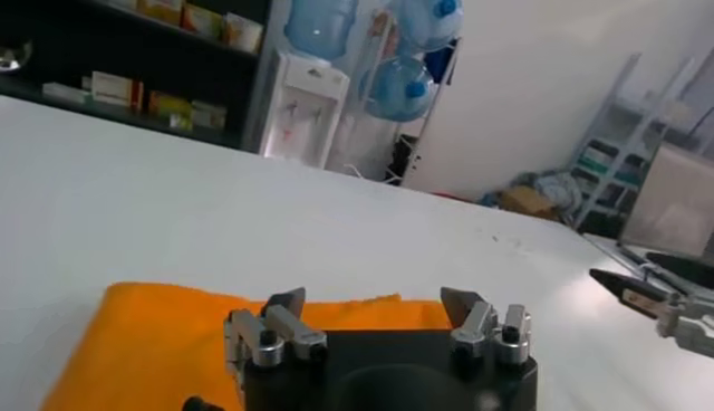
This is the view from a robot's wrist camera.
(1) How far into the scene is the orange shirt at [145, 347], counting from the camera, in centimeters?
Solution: I'd say 23.1 centimeters.
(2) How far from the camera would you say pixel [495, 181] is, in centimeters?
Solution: It's about 248.3 centimeters away.
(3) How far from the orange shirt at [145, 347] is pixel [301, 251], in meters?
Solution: Estimated: 0.199 meters.
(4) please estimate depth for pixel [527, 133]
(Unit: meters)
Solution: Somewhere near 2.356 meters.
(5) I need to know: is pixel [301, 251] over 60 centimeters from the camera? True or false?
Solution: False.
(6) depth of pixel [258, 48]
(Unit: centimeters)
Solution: Maybe 149.6 centimeters.
